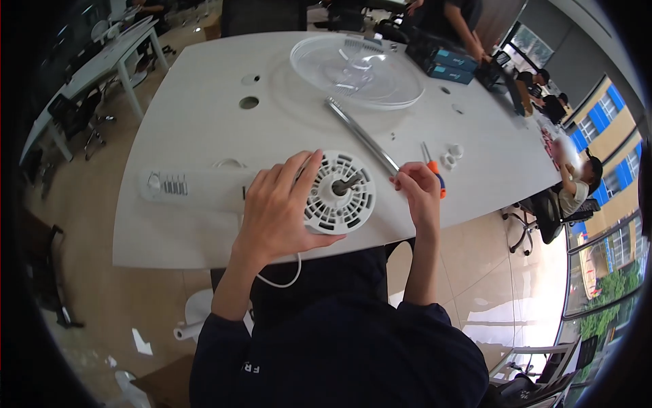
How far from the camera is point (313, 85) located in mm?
583

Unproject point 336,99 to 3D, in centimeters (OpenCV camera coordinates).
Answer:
(0.1, -25.9, 56.4)

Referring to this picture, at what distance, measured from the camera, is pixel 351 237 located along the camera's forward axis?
0.43 meters

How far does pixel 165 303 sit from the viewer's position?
81.6 cm

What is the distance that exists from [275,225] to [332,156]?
0.13 meters

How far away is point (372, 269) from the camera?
1.669 feet

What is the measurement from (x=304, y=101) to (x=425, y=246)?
1.574 feet

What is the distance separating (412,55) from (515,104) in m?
0.69

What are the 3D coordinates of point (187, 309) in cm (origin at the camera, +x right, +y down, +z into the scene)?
(-73.5, 59.3, 70.6)

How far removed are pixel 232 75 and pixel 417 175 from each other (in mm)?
650

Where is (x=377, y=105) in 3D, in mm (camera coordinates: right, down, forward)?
(122, -249, 577)

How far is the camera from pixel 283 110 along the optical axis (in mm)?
519

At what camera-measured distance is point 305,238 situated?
10.50 inches

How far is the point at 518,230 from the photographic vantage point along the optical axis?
49.97 inches

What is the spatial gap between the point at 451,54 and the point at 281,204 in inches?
38.58

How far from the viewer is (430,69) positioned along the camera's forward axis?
750 millimetres

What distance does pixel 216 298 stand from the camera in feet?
0.96
